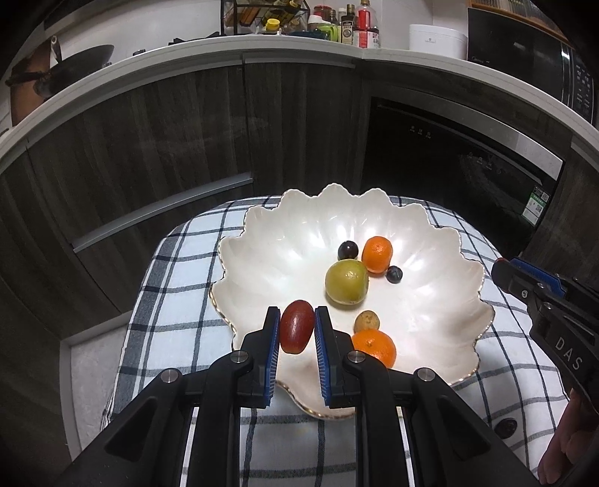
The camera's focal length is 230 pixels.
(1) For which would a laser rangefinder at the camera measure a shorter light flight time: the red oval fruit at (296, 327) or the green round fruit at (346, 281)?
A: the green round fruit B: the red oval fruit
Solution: B
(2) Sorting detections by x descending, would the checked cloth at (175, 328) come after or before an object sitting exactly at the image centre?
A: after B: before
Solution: A
